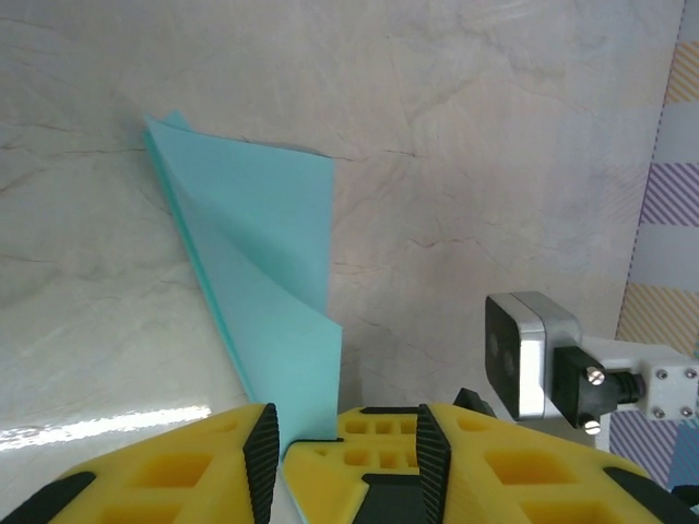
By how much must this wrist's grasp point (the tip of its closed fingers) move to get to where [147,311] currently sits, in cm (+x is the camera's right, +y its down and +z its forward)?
(-6.7, -1.9, 5.3)

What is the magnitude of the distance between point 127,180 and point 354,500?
0.134m

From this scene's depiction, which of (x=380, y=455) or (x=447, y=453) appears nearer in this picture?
(x=447, y=453)

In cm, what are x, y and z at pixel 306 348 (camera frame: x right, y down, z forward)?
(-1.5, 3.5, 17.8)

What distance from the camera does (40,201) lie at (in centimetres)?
12.0

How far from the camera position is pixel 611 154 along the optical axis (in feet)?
1.460

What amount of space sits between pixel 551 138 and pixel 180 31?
30.0cm

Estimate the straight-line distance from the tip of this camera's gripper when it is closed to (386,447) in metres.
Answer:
0.092

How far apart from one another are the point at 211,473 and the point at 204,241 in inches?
4.10

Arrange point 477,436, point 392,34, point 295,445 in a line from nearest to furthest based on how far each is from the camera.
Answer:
point 477,436
point 295,445
point 392,34

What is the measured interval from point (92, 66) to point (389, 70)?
0.131m

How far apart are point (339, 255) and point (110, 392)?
10.7 centimetres

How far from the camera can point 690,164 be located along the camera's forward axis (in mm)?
564

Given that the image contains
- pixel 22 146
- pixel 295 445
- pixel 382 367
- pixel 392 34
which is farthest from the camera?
pixel 382 367

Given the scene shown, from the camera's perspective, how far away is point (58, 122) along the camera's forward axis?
120 millimetres

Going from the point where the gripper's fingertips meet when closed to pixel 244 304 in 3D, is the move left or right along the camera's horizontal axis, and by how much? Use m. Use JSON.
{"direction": "left", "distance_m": 0.039}

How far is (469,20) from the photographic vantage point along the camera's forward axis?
0.243 m

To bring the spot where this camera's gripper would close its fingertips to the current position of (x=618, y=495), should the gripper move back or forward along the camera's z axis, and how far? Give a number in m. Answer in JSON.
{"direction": "back", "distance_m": 0.037}

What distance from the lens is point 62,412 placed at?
132 millimetres

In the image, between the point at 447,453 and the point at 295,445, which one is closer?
the point at 447,453

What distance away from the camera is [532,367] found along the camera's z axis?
0.501ft

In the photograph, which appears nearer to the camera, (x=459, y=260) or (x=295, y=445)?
(x=295, y=445)

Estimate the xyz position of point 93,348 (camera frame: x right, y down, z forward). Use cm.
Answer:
(-7.9, 2.7, 13.5)

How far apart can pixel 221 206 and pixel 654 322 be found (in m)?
0.641

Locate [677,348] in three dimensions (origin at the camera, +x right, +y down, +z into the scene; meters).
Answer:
(0.443, 0.113, 0.562)

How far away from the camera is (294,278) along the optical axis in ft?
0.609

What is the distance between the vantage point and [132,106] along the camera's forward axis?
0.133 metres
